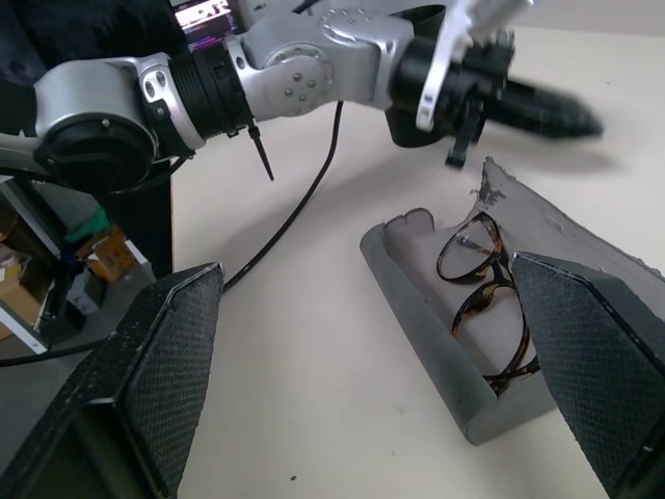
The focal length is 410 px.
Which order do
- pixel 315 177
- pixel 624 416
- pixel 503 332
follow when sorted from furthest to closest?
pixel 315 177 > pixel 503 332 > pixel 624 416

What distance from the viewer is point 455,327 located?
9.33 inches

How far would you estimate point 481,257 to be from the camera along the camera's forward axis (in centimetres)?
27.2

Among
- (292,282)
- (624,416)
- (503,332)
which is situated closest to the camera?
(624,416)

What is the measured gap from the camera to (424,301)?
0.752 ft

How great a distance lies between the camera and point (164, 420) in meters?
0.066

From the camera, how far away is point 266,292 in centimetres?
31.8

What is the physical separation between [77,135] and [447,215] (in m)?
0.254

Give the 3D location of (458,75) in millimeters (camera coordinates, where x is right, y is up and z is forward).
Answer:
(86, 114, 268)

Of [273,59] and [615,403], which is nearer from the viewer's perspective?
[615,403]

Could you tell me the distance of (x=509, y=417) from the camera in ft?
0.581

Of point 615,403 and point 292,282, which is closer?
point 615,403

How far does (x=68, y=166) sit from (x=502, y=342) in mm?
274

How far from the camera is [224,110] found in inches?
10.88

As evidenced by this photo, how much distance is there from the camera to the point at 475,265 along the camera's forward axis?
269mm

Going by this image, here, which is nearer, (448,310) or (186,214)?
(448,310)

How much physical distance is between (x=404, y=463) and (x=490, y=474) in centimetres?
3.8

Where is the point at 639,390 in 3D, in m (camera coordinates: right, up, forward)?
(0.047, -0.021, 0.062)

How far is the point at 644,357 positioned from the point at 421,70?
0.252 m

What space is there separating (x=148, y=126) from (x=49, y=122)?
2.14 inches

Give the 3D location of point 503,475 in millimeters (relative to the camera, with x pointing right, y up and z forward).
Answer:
(73, -94, 169)

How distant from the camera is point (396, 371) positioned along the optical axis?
0.229 metres

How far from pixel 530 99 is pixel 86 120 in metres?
0.279
